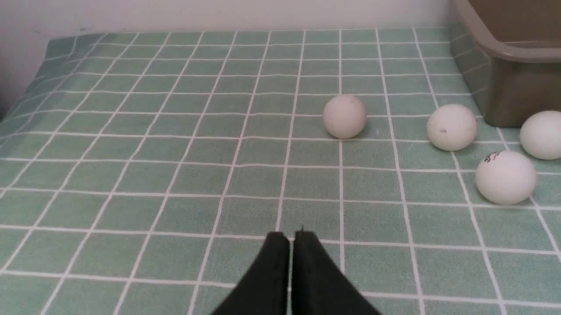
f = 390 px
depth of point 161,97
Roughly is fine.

Roughly 0.42 m

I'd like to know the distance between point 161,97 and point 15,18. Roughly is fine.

Roughly 0.30 m

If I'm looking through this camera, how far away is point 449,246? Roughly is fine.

Roughly 0.27 m

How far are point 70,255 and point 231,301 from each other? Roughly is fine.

Roughly 0.24 m

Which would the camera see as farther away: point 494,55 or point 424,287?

Point 494,55

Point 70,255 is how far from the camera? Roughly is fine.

Roughly 0.27 m

